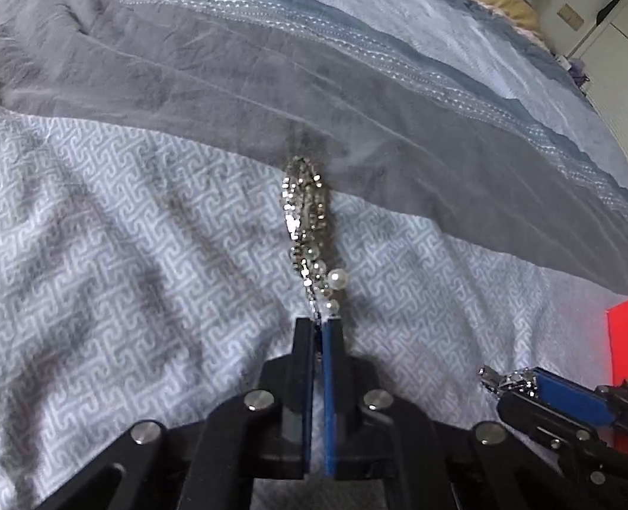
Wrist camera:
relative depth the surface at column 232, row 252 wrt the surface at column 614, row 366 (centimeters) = -6.6
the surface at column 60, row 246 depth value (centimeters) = 10.8
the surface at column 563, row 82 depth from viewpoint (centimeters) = 68.7
